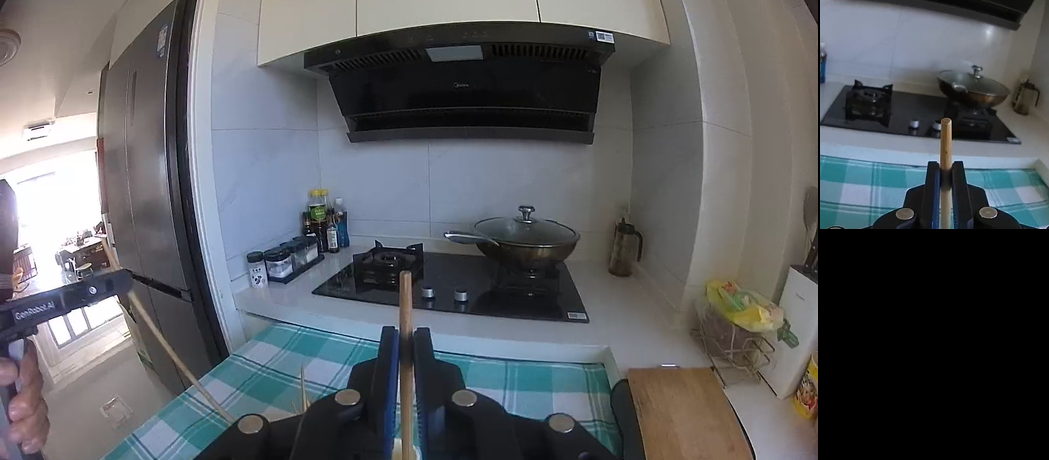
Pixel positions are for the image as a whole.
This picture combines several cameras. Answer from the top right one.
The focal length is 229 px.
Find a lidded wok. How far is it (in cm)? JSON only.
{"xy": [972, 86], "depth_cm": 87.1}
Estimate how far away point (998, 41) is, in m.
1.196
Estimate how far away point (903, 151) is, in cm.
67.4
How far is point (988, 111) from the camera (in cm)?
97.5
